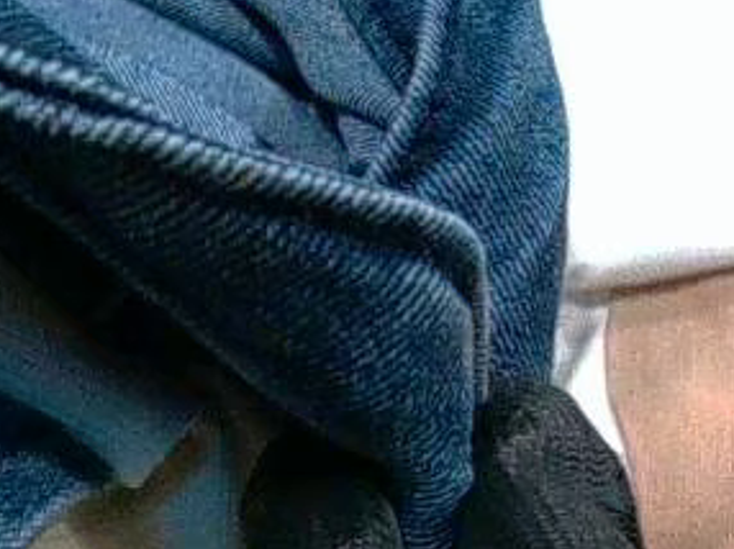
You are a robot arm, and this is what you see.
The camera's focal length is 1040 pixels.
distance camera pixel (545, 329)
[A] 10.4 centimeters [B] 5.1 centimeters [C] 42.4 centimeters [D] 21.0 centimeters
Answer: [A] 10.4 centimeters
In terms of depth, which comes first from the camera: pixel (360, 545) or pixel (509, 388)?
[A] pixel (509, 388) [B] pixel (360, 545)
Answer: [B] pixel (360, 545)
depth from camera for pixel (681, 298)
[A] 148.2 centimeters [B] 32.4 centimeters [C] 15.2 centimeters [D] 69.3 centimeters
Answer: [C] 15.2 centimeters
Quick one: pixel (417, 209) or pixel (427, 121), which is farther out from the camera?
[A] pixel (417, 209) [B] pixel (427, 121)
Answer: [B] pixel (427, 121)
Let me know the depth of pixel (363, 378).
[A] 7.7 centimeters [B] 1.8 centimeters [C] 3.8 centimeters
Answer: [A] 7.7 centimeters
